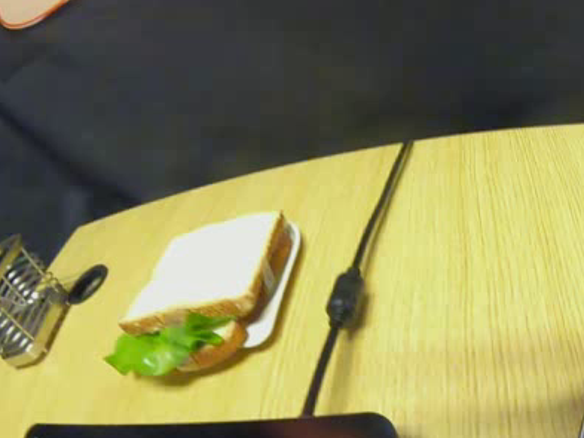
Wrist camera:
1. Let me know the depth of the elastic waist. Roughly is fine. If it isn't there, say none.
none
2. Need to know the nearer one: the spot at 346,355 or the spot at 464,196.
the spot at 346,355
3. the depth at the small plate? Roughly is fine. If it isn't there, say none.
13 inches
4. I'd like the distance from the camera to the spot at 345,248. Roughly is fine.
14 inches
